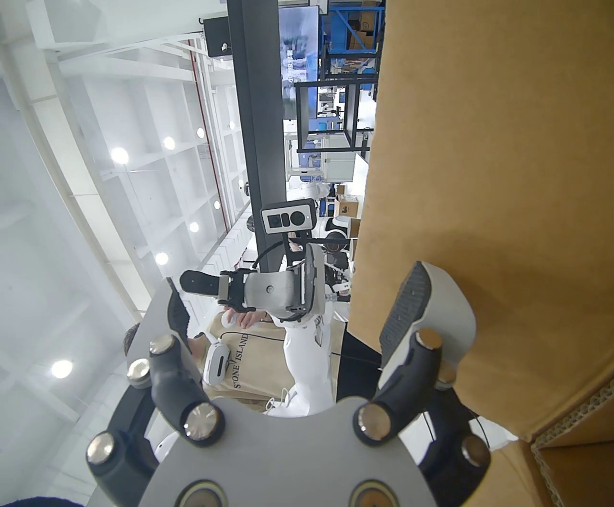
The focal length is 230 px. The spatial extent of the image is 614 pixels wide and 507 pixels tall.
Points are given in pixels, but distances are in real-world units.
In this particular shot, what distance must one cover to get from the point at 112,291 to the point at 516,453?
4565mm

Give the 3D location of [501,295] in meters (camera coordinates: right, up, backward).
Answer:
(0.092, -0.018, -0.100)

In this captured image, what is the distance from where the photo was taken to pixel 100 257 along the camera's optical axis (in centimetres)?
330.2

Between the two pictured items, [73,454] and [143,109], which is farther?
[143,109]

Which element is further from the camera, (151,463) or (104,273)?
(104,273)

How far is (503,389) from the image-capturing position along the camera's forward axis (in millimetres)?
114

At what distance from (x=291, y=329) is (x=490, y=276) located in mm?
300

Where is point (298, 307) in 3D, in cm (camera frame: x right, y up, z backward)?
(-0.1, -5.2, -23.1)

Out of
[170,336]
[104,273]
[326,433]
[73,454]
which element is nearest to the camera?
[326,433]

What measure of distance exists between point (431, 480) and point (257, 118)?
54.5 centimetres

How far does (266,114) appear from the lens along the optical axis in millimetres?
517

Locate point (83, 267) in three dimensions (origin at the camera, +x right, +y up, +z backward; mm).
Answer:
(-3045, -155, -3180)

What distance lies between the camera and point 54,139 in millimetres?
2797

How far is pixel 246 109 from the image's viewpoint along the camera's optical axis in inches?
16.98

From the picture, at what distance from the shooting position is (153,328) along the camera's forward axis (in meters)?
0.09

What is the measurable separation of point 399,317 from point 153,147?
5.01 metres

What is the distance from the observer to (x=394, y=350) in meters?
0.08

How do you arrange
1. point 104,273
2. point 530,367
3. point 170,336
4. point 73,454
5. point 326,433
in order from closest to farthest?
point 326,433
point 170,336
point 530,367
point 73,454
point 104,273

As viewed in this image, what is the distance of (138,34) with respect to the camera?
258.0cm

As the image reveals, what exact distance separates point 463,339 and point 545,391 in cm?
7.9

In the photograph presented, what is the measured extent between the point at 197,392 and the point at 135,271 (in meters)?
4.18

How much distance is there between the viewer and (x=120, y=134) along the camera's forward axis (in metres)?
3.42

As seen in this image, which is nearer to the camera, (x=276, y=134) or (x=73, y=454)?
(x=276, y=134)
